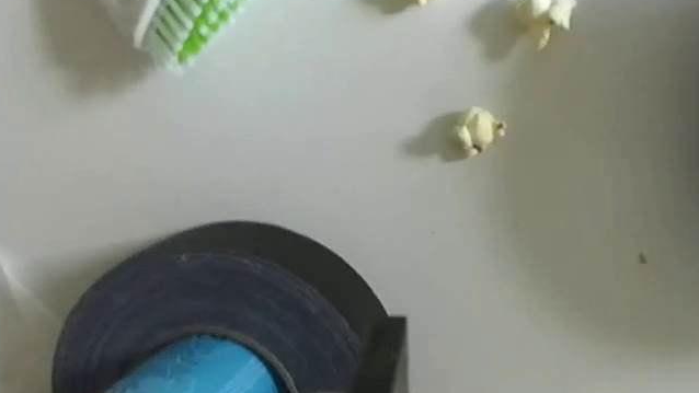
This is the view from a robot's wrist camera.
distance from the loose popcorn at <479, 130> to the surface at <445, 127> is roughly 1.9 centimetres
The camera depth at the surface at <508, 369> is 37.9 centimetres.
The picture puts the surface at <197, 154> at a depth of 39.9 centimetres.
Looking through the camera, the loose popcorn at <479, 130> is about 35.3 centimetres away.
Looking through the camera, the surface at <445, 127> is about 36.6 centimetres away.
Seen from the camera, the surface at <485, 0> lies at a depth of 35.1 centimetres.
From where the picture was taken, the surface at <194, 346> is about 35.0 centimetres away.
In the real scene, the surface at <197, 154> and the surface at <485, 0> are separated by 15.3 centimetres, point to point.
